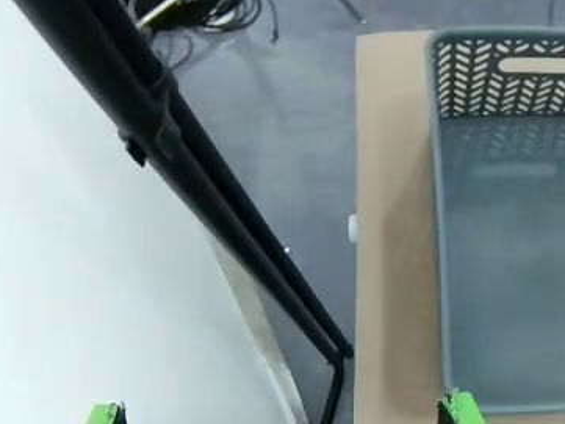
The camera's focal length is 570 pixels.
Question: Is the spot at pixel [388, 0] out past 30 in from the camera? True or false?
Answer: true

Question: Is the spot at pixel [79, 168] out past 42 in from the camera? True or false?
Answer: false

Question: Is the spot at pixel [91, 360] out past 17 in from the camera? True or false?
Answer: true

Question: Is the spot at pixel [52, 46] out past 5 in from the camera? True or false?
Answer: true

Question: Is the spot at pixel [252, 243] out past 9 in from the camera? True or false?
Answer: true

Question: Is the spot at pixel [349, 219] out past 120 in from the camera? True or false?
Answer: false

